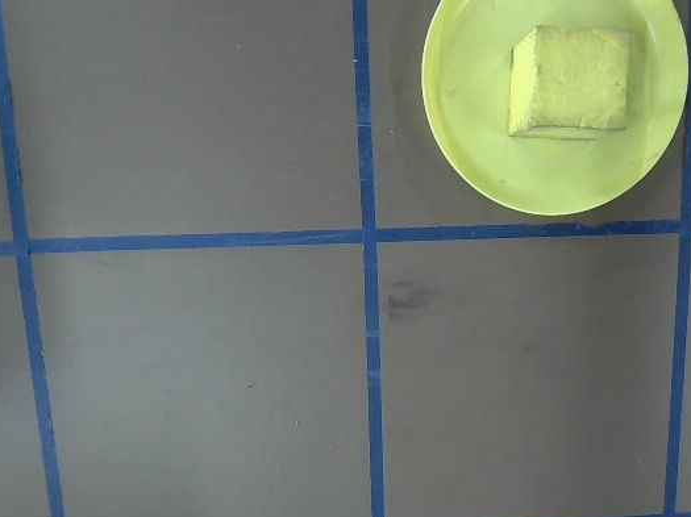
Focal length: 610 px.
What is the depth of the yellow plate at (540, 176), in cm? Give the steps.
Real size ~ 17.9 cm
Edge pixels: (425, 107), (682, 107)
Size in the image = 682 - 425 = 257 px
Depth = focal length * real size / size in the image = 610 * 17.9 / 257 = 42.5 cm
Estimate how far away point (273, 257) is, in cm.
43.8
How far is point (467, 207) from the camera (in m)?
0.442
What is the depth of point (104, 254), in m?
0.430
